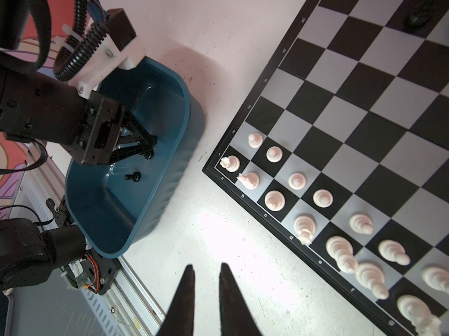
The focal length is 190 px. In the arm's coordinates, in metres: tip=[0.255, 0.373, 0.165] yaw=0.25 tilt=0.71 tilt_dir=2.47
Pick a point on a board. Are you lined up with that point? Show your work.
Board: at (383, 130)
Where the gripper would land if lowered straight down: (257, 223)
Offset right in the image: about 0.113 m
Offset up in the image: about 0.086 m
Image right, in the arm's axes = (cos(yaw), sin(yaw)) = (cos(0.25), sin(0.25)) = (0.969, 0.247)
Image up, in the arm's axes = (-sin(yaw), cos(yaw)) = (-0.247, 0.969)
Move = offset right * image right + offset up * image up = 0.113 * (0.969, 0.247) + 0.086 * (-0.247, 0.969) = (0.088, 0.111) m
New position = tip + move = (0.255, 0.373) + (0.088, 0.111) = (0.343, 0.484) m
Length of the move = sqrt(0.088^2 + 0.111^2) = 0.142 m
Lined up (within 0.02 m)? 0.142 >= 0.02, so no
